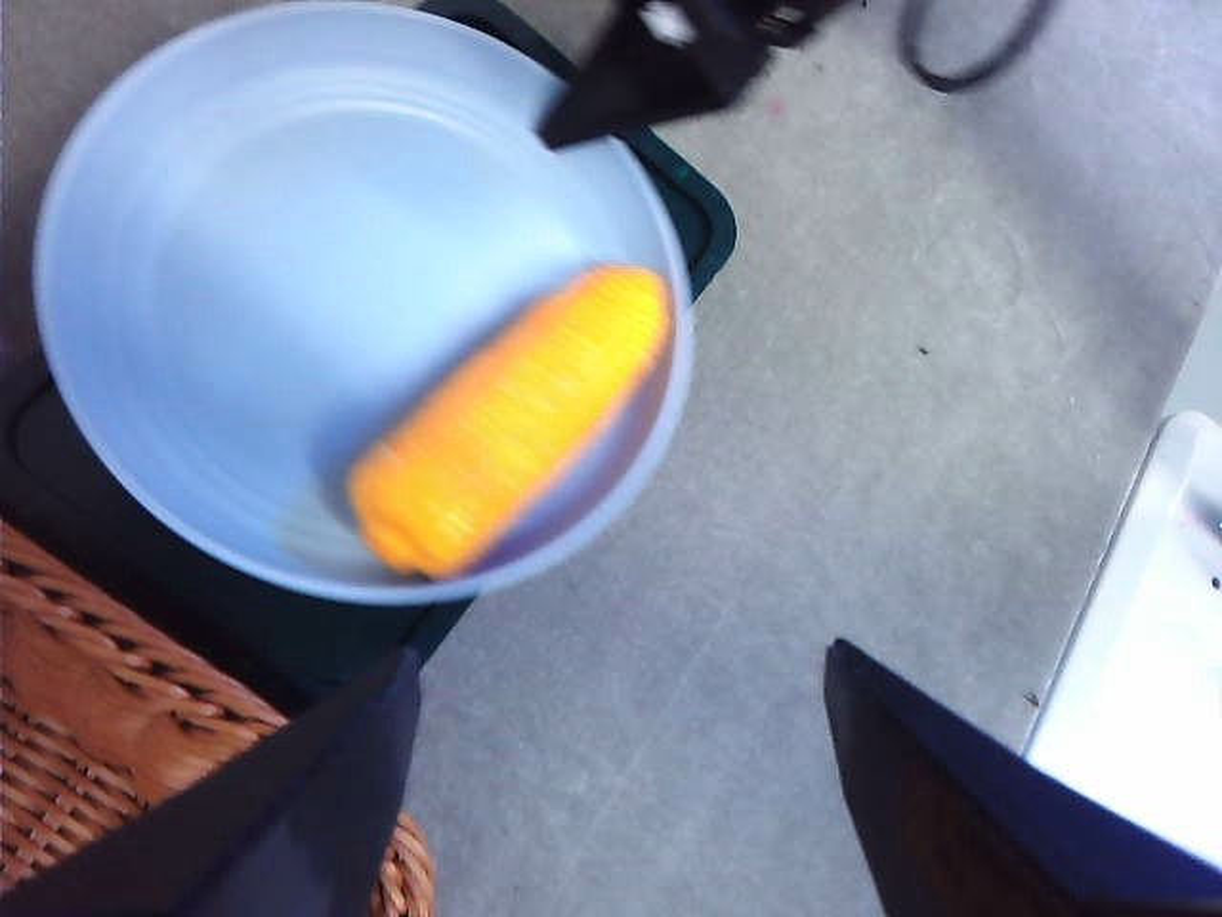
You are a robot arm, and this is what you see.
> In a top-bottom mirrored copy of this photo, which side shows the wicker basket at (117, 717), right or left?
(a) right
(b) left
b
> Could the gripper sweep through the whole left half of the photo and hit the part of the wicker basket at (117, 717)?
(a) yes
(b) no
a
